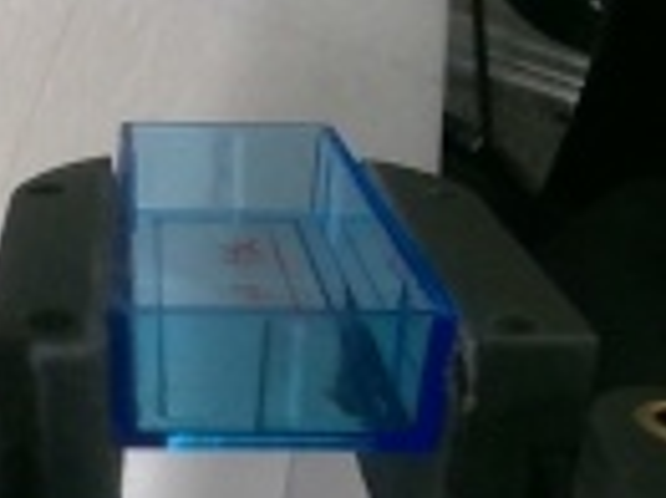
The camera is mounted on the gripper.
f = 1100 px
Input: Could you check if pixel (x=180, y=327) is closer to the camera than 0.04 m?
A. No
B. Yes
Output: A. No
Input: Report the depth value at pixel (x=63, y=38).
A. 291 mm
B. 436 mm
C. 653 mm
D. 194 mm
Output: A. 291 mm
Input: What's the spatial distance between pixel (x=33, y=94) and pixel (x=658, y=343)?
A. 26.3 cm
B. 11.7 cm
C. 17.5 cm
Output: C. 17.5 cm
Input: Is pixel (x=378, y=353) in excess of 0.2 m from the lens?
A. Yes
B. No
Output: B. No
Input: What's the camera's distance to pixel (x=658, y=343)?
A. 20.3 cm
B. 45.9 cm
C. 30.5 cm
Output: C. 30.5 cm
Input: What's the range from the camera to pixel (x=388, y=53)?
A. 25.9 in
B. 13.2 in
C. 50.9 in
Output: B. 13.2 in
